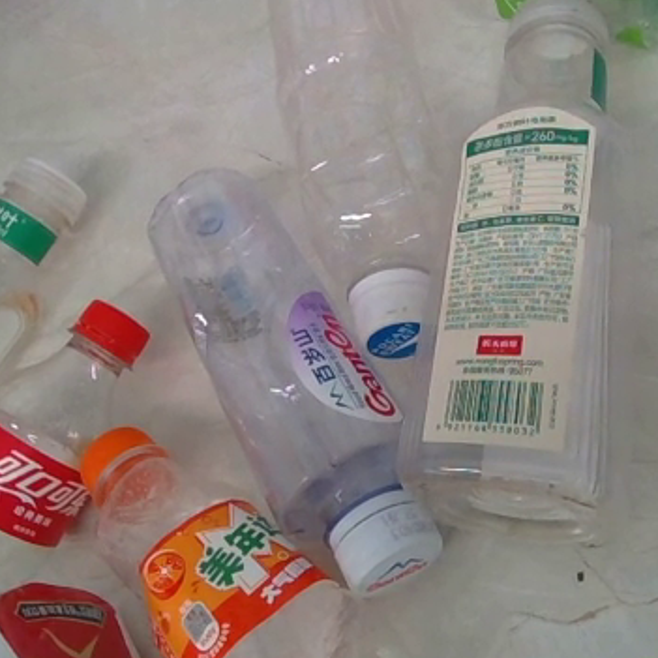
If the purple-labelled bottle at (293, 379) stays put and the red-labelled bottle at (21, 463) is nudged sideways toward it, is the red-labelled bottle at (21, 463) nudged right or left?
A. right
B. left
A
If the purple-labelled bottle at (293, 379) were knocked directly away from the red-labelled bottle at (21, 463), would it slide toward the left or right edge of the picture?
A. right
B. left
A
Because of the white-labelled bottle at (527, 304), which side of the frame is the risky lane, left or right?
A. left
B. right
B
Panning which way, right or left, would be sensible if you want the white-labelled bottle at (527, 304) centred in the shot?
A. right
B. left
A
